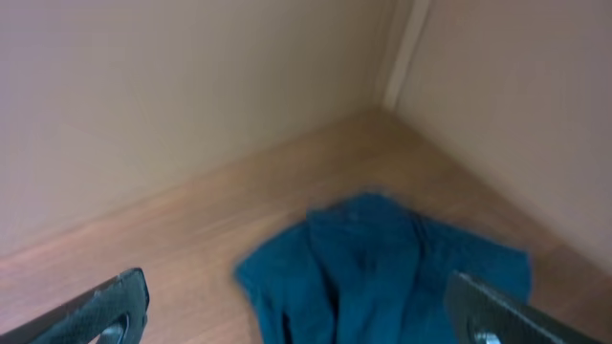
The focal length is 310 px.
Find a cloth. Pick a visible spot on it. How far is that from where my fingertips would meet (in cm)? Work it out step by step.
Where the fingertips would meet: at (302, 284), depth ≈ 9.5 cm
Cloth: at (342, 280), depth ≈ 38.4 cm
Forward = object depth - fingertip depth = 38.4 - 9.5 = 28.9 cm
Right of the fingertips ≈ 4.9 cm
Down from the fingertips ≈ 10.1 cm
Distance = √(forward² + right² + down²) = √(28.9² + 4.9² + 10.1²) = 31.0 cm
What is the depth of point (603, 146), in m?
0.378
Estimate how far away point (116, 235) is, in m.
0.447
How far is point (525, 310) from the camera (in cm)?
6.7
